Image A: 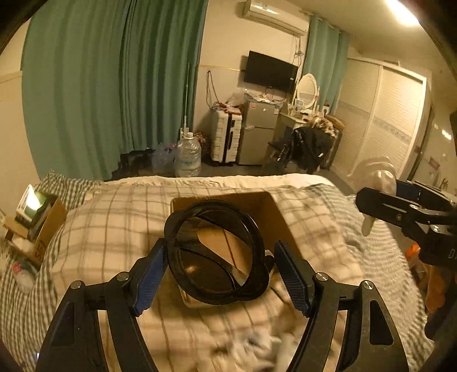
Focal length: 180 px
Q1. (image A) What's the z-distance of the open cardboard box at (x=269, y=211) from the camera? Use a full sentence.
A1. From where the picture was taken, the open cardboard box at (x=269, y=211) is about 0.395 m away.

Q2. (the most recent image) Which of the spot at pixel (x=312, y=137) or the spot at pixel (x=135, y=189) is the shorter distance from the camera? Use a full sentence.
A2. When the spot at pixel (x=312, y=137) and the spot at pixel (x=135, y=189) are compared by distance to the camera, the closer is the spot at pixel (x=135, y=189).

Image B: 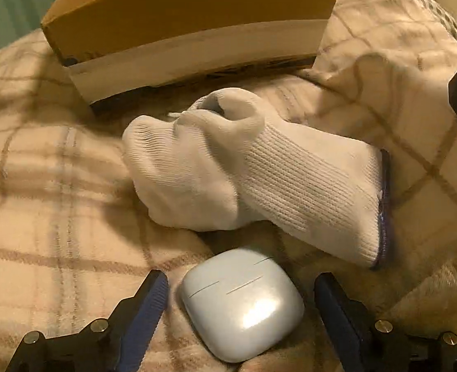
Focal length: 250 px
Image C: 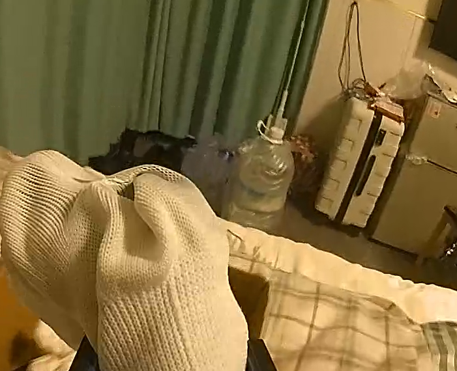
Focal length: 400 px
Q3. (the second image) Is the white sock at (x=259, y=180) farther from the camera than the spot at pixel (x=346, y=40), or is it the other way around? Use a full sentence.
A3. Comparing how far the white sock at (x=259, y=180) and the spot at pixel (x=346, y=40) are from the camera, the farther is the spot at pixel (x=346, y=40).

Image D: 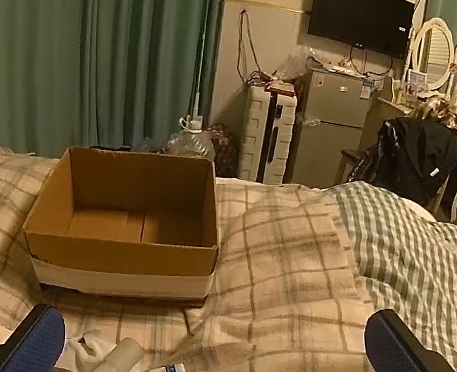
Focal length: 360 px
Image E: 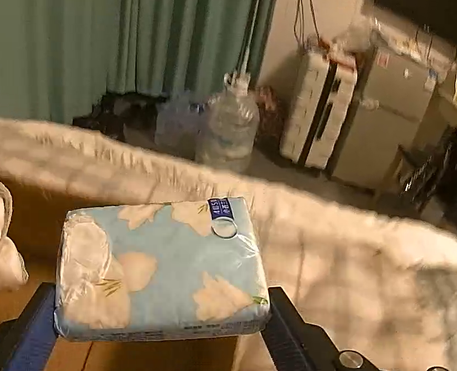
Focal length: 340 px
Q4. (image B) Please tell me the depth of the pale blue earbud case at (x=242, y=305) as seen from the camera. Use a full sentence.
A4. From where the picture was taken, the pale blue earbud case at (x=242, y=305) is about 0.091 m away.

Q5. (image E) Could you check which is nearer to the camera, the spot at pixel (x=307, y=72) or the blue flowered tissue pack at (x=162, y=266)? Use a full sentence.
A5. Between the spot at pixel (x=307, y=72) and the blue flowered tissue pack at (x=162, y=266), the one more in the foreground is the blue flowered tissue pack at (x=162, y=266).

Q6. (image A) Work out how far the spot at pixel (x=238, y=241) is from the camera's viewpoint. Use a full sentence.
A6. The picture puts the spot at pixel (x=238, y=241) at a depth of 0.410 m.

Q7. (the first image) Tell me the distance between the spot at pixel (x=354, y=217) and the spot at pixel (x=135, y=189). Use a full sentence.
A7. The actual distance between the spot at pixel (x=354, y=217) and the spot at pixel (x=135, y=189) is close to 0.672 m.

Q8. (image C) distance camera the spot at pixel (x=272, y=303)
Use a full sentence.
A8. The spot at pixel (x=272, y=303) lies at roughly 0.453 m from the camera.

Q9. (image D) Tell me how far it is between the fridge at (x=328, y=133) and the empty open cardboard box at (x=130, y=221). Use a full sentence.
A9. The empty open cardboard box at (x=130, y=221) lies at a distance from the fridge at (x=328, y=133) of about 1.775 m.

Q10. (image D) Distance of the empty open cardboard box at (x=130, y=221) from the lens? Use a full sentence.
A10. In camera coordinates, the empty open cardboard box at (x=130, y=221) has a depth of 0.546 m.

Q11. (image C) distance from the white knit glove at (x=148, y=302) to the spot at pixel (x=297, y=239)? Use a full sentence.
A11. The distance of the white knit glove at (x=148, y=302) from the spot at pixel (x=297, y=239) is about 1.800 m.

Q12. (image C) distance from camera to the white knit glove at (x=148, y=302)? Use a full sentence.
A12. Relative to the camera, the white knit glove at (x=148, y=302) sits at a depth of 0.091 m.

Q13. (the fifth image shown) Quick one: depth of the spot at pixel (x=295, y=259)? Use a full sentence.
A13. The estimated depth of the spot at pixel (x=295, y=259) from the camera is 0.345 m.

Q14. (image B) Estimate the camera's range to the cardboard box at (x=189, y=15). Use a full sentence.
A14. The depth of the cardboard box at (x=189, y=15) is 0.140 m.

